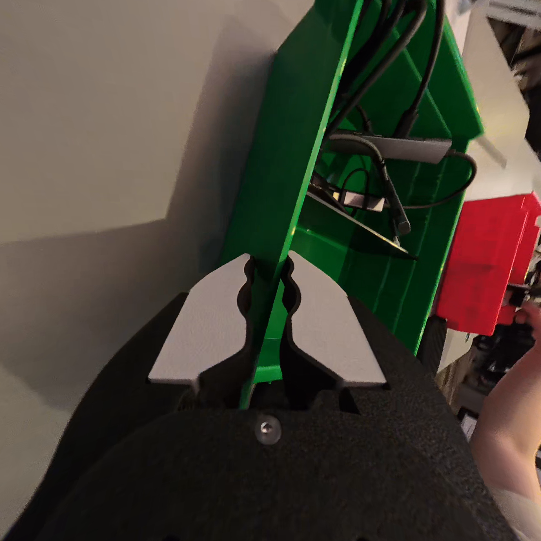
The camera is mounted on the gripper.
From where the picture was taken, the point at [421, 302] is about 0.242 m away.
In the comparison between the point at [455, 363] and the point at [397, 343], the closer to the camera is the point at [397, 343].
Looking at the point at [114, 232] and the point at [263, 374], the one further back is the point at [263, 374].
